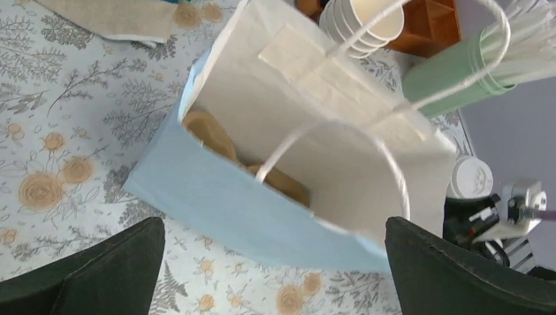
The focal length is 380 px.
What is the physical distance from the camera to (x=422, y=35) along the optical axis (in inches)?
28.13

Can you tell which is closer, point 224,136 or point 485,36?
point 224,136

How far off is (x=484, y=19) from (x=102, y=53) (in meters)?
0.688

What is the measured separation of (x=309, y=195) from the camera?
0.505m

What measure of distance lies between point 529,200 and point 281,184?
0.275 metres

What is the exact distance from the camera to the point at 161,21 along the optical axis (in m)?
0.475

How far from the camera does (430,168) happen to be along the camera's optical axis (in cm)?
32.8

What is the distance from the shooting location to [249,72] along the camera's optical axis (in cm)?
33.0

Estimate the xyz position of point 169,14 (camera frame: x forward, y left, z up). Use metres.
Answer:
(0.487, 0.137, 0.180)

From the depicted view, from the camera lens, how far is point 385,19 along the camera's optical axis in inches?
18.75

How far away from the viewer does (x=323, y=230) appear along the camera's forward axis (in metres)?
0.253

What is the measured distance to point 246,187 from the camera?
238mm

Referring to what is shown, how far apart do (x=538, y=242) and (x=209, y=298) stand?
0.709 metres

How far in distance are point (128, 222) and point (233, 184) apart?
244mm

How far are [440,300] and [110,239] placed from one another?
96mm

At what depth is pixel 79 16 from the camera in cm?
44.3

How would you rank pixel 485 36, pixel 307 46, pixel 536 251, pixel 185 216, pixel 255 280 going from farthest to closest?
pixel 536 251
pixel 485 36
pixel 255 280
pixel 185 216
pixel 307 46

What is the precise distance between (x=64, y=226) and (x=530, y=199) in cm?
46.9

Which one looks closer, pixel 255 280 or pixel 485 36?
pixel 255 280

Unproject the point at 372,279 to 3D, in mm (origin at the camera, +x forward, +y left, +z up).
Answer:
(578, -146, -188)

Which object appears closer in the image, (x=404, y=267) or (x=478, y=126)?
(x=404, y=267)

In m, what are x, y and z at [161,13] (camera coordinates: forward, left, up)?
(0.474, 0.144, 0.176)

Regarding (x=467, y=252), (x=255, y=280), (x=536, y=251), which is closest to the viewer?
(x=467, y=252)
